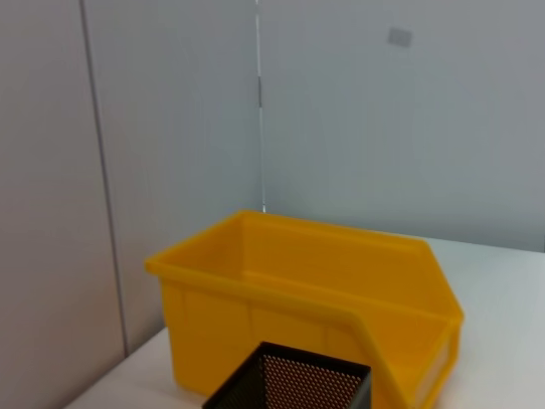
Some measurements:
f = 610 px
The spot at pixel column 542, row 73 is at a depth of 30.2 in.
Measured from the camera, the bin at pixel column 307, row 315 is 16.3 in away.
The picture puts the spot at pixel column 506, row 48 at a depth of 30.4 in.
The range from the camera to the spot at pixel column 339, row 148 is 34.8 in.
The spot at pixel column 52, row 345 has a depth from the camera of 19.0 in.
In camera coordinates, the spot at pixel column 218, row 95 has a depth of 29.6 in.
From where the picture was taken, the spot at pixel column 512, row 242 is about 33.2 in away.
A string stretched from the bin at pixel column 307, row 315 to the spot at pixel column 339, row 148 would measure 19.7 in.
